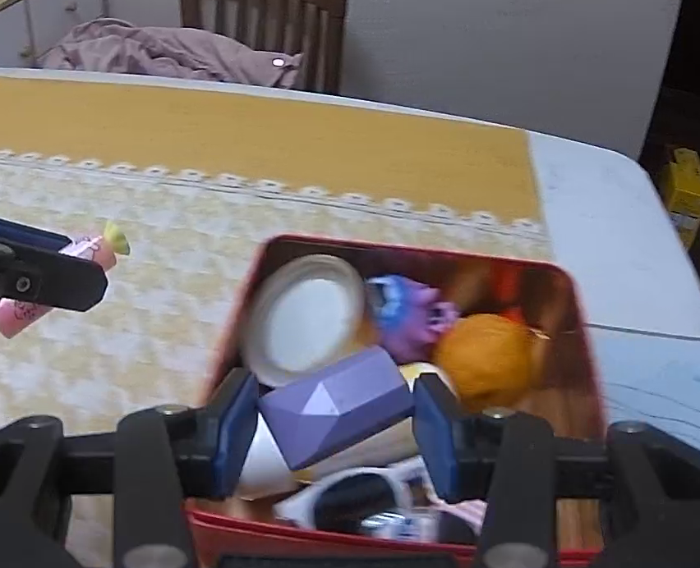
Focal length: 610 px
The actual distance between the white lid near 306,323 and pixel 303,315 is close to 0.6 centimetres.
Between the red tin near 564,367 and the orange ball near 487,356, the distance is 6.4 centimetres.
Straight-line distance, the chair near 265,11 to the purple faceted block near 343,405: 120.1 centimetres.
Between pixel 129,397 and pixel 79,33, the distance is 100.6 centimetres.
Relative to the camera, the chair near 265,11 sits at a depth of 117.2 centimetres.
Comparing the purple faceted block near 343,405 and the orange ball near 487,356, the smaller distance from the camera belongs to the purple faceted block.
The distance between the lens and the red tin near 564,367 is 33.0 centimetres.
